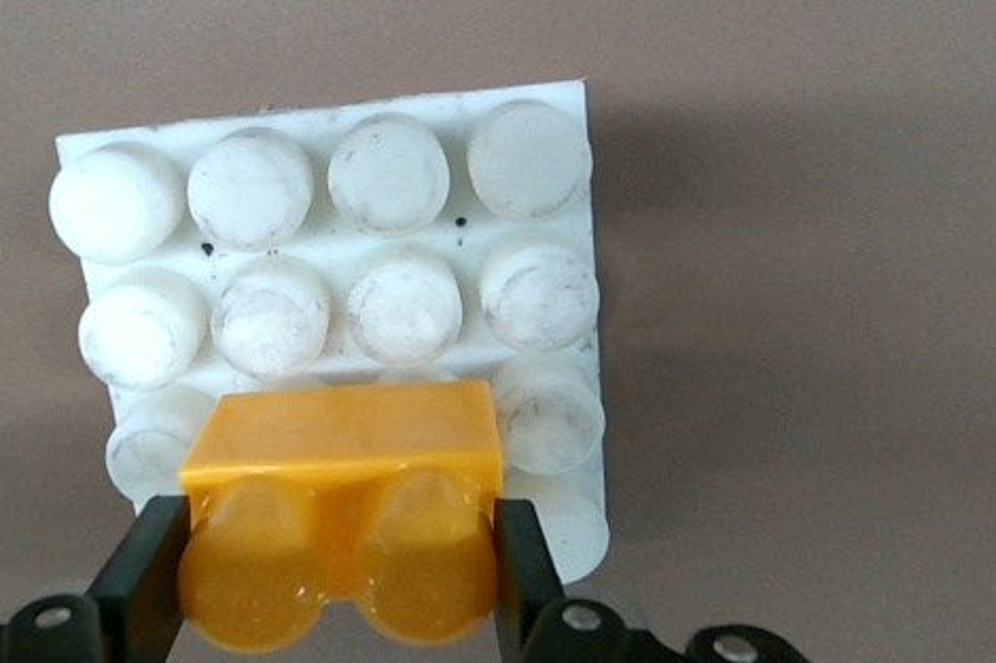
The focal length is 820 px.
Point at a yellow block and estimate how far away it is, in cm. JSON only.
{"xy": [354, 494], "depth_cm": 15.6}
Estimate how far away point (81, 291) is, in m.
0.22
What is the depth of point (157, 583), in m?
0.14
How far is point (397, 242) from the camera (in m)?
0.20
